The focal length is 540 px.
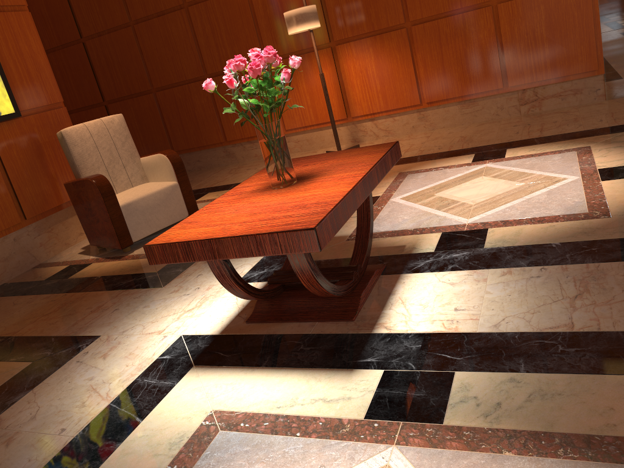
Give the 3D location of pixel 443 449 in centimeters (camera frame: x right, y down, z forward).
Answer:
(35, 63, 143)

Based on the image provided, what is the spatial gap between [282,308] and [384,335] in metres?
0.56

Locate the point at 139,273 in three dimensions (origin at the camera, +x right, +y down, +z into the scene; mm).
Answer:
(-1104, 391, 3463)

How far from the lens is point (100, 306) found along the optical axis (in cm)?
307

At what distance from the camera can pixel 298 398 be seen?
1.80 metres

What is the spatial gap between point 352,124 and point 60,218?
10.0 ft

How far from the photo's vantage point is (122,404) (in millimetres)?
2023

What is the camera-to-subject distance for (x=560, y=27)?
477 cm

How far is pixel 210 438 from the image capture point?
1709mm

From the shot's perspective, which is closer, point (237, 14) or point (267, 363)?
point (267, 363)

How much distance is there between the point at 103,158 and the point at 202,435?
3061 mm

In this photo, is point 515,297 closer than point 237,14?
Yes

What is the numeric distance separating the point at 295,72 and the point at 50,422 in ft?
14.8

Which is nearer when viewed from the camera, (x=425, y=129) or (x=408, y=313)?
(x=408, y=313)

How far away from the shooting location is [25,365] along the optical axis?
101 inches

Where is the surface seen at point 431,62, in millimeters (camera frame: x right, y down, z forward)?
(1171, -1466, 5279)

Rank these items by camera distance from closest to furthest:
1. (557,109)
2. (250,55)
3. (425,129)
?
(250,55), (557,109), (425,129)

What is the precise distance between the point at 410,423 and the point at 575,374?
0.51m

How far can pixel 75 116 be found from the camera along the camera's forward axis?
7.21m

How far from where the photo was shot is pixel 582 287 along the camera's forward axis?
201 centimetres

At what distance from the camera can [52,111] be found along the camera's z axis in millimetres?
4536

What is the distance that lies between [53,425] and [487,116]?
4604 millimetres

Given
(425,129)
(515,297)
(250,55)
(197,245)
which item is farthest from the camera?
(425,129)
